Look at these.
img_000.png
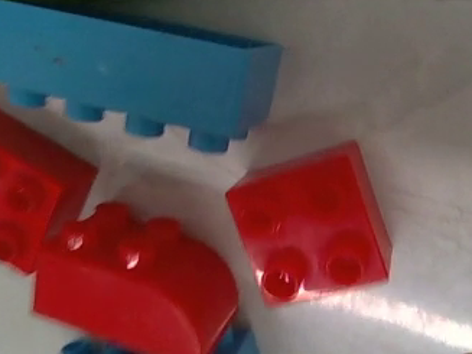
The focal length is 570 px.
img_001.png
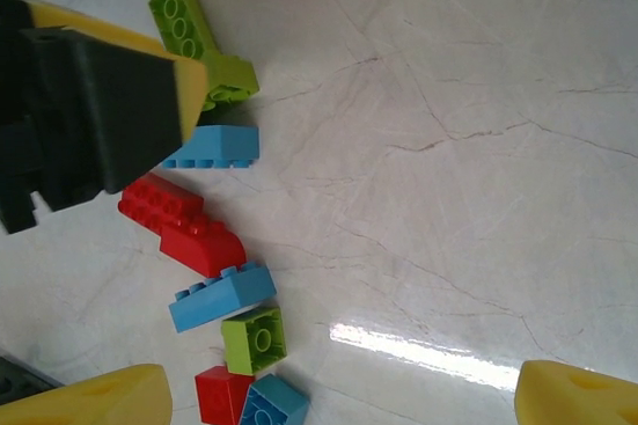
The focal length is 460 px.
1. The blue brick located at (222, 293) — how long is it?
About 7.0 centimeters.
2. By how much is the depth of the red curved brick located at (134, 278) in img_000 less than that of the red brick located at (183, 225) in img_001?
15.0 centimeters.
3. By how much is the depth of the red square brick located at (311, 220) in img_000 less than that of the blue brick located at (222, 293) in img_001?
12.9 centimeters.
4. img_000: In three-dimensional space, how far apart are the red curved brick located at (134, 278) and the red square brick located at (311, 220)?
About 4.4 centimeters.
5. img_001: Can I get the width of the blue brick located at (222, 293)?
About 2.4 centimeters.
